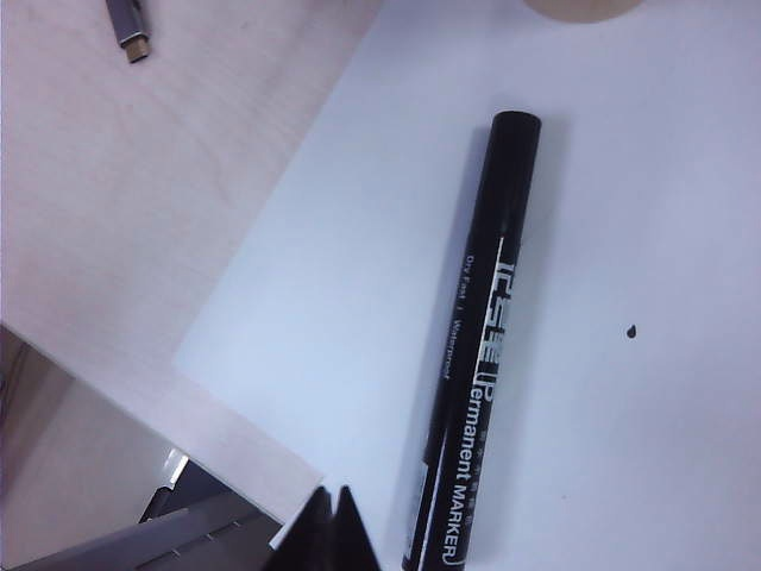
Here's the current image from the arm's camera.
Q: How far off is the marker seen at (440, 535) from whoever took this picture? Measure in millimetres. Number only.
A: 152
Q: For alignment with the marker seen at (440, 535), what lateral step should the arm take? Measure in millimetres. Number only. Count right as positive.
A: 23
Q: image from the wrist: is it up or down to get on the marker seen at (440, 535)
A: down
